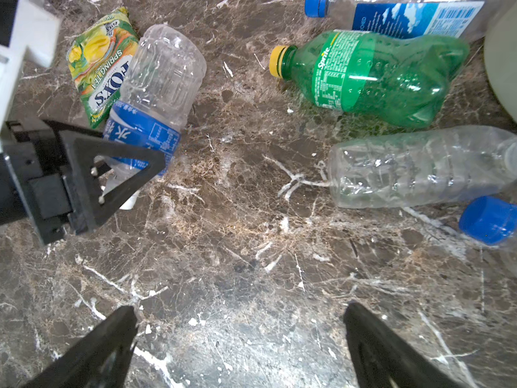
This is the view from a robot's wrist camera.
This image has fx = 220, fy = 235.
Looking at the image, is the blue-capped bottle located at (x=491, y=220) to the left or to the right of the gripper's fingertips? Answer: right
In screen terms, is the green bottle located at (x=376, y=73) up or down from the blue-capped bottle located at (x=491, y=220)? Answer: up
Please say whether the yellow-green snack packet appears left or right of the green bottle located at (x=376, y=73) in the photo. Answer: left
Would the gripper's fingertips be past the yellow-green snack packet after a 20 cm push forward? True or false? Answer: false
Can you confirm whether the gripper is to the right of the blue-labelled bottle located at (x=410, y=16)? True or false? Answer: false
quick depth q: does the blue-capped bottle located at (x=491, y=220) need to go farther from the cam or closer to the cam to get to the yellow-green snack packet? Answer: farther
